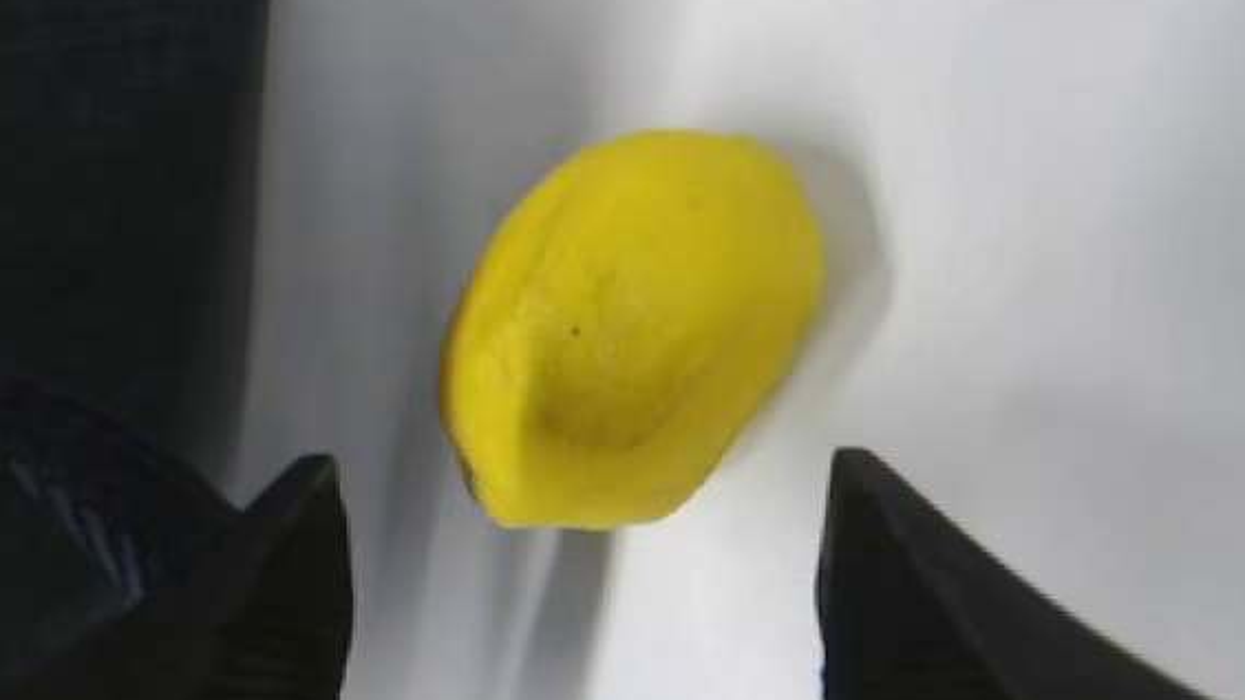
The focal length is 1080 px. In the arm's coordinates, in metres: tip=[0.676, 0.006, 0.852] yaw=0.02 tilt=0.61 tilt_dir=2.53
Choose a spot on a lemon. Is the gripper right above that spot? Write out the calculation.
Lemon: pixel (632, 327)
Going straight down, the gripper lands at: (691, 463)
Error right in the picture ≈ -0.003 m
Error up in the picture ≈ 0.020 m
Picture right, in the arm's axes = (cos(yaw), sin(yaw)) = (cos(0.02), sin(0.02)) = (1.000, 0.020)
Picture up, in the arm's axes = (-sin(yaw), cos(yaw)) = (-0.020, 1.000)
Move = error right × picture right + error up × picture up = -0.003 × (1.000, 0.020) + 0.020 × (-0.020, 1.000) = (-0.003, 0.020) m
New position = tip + move = (0.676, 0.006) + (-0.003, 0.020) = (0.673, 0.026) m
Distance to move = √((-0.003)² + 0.020²) = 0.02022 m
Lined up (within 0.02 m)? 0.02022 ≥ 0.02, so no
